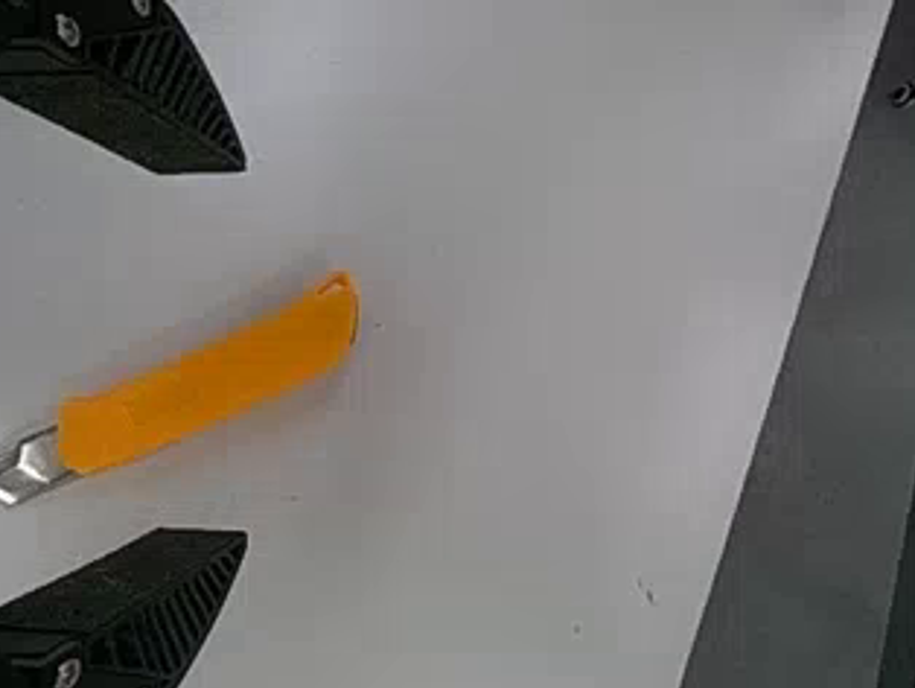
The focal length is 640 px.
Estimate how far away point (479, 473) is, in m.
0.302
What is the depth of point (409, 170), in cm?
32.9
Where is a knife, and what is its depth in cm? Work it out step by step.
Position in the image: (211, 383)
Endpoints: (156, 368), (188, 436)
Size in pixels = √((188 - 156)² + (436 - 368)²) = 75 px
True size ≈ 2.9 cm
Depth = focal length · true size / size in pixels = 640 · 2.9 / 75 = 24.7 cm
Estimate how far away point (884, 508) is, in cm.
152.6
